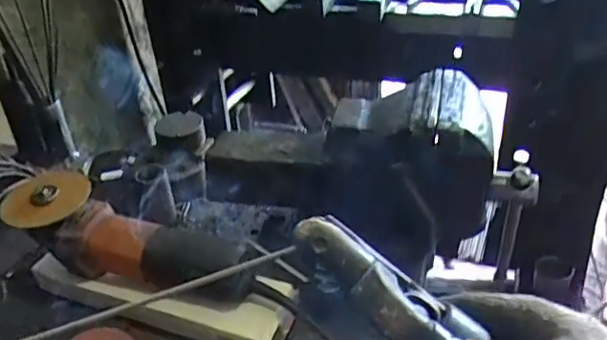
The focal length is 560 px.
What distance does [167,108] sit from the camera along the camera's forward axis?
1.62 metres

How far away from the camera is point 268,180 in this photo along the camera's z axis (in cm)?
67.1

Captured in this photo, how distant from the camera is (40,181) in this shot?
622 millimetres

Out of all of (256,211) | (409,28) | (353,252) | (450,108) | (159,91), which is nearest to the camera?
(353,252)

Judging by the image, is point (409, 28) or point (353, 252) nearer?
point (353, 252)

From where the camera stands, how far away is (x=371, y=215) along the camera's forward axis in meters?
0.65

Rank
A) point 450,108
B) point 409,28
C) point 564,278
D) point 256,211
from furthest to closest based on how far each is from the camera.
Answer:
point 564,278, point 409,28, point 256,211, point 450,108

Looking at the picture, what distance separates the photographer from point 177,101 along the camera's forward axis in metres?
1.58

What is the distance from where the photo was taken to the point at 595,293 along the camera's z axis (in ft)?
5.84

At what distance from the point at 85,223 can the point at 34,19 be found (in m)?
0.34

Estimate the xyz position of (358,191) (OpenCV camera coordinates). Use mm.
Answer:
(62, 24, 632)

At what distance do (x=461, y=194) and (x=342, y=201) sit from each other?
0.13m

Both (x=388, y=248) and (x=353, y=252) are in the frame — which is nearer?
(x=353, y=252)

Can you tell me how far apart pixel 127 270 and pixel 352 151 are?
0.27m

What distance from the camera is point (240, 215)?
2.500 ft

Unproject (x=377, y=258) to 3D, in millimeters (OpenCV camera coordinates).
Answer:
(47, 57, 362)

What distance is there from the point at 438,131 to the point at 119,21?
43.19 inches

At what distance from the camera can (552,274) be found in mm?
1391

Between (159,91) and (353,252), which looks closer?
(353,252)

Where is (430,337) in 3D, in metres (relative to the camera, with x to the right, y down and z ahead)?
(0.070, 0.092, 0.309)

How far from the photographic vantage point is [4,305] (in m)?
0.66

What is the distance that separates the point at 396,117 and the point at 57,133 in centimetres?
57.6

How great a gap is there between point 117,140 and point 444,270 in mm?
1045
